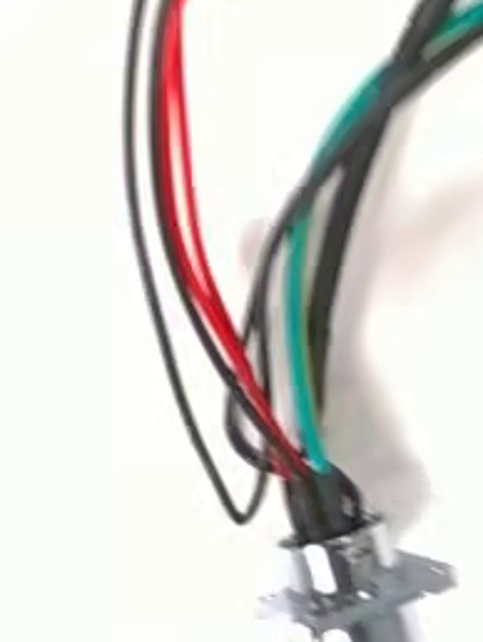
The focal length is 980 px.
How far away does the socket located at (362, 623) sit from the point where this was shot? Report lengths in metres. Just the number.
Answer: 0.178
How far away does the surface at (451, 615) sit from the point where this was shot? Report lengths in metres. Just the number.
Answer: 0.206
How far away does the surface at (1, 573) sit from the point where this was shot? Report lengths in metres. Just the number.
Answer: 0.219
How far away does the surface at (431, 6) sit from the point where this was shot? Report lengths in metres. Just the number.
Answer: 0.153
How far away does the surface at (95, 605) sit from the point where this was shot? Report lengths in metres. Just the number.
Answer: 0.218
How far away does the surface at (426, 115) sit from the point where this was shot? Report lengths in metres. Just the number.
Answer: 0.166
